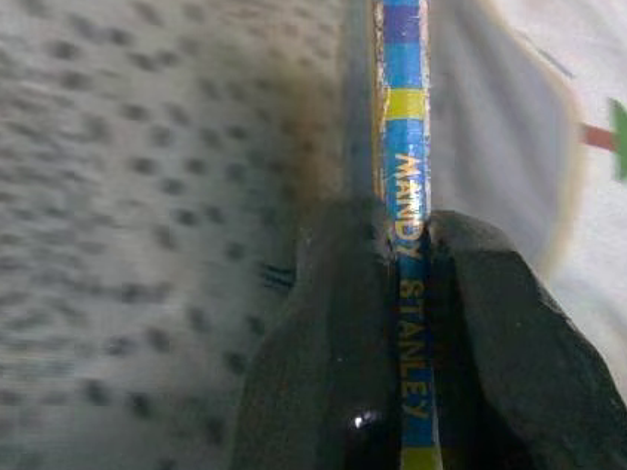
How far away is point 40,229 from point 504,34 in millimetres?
231

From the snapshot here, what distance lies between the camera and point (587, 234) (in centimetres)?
25.1

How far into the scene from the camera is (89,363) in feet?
0.47

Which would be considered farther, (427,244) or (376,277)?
(427,244)

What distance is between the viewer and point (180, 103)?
182mm

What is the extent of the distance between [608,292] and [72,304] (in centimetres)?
21.0

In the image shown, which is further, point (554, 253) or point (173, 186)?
point (554, 253)

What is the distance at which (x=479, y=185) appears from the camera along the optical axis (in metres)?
0.28

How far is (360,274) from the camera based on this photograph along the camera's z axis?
7.1 cm

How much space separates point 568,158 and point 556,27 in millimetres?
68

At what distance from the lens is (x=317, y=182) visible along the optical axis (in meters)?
0.24

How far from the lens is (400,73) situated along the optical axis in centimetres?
10.0

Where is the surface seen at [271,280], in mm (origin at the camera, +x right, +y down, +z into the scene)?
(-14, 15, 202)

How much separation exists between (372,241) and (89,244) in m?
0.09

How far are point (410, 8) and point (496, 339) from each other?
0.06 m

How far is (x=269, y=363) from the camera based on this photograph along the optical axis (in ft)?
0.22

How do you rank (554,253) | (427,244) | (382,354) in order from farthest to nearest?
(554,253)
(427,244)
(382,354)

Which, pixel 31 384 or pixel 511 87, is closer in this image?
pixel 31 384

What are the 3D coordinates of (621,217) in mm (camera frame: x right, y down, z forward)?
(136, -7, 254)

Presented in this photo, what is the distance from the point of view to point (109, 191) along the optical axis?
156mm

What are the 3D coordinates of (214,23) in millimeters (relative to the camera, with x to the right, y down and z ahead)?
(-33, -72, 202)

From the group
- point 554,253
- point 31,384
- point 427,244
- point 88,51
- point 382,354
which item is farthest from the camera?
point 554,253
